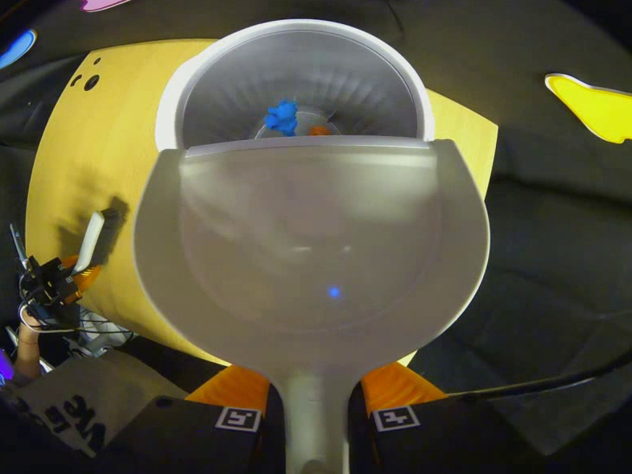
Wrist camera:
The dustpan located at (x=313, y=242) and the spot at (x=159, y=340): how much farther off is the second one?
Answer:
12 in.
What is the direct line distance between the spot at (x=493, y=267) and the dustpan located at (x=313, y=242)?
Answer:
29 in.
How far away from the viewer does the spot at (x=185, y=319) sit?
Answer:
5 in.
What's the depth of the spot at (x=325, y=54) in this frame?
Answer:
8 in.
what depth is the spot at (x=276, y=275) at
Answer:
7 in.
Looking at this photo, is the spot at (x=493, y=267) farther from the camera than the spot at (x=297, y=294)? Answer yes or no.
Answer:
Yes.
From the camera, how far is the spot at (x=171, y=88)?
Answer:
7 in.
